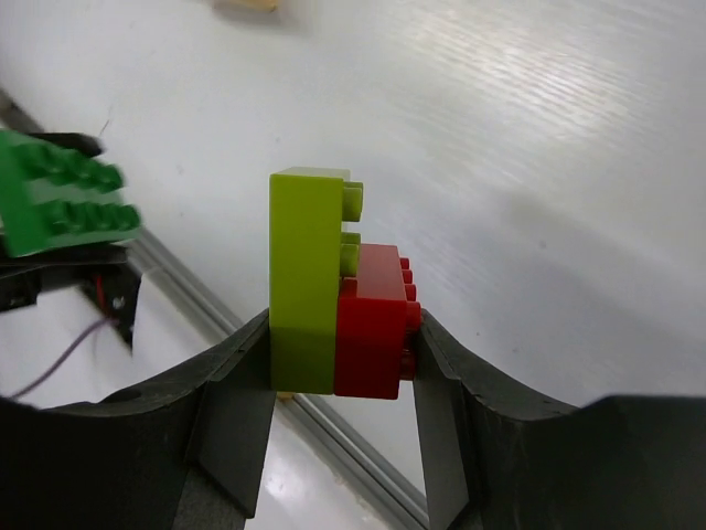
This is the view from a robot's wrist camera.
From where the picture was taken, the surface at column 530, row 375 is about 239 millimeters away.
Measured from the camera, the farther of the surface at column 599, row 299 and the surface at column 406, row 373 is the surface at column 599, row 299.
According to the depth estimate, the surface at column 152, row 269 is 440 millimeters from the camera.
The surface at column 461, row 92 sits 227 millimeters from the camera.
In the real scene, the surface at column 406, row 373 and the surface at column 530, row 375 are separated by 142 millimeters, point to point.
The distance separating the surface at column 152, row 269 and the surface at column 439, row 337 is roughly 402 millimeters.
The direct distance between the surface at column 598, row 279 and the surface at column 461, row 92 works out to 118 millimeters.
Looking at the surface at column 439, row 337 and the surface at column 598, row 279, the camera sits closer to the surface at column 439, row 337.
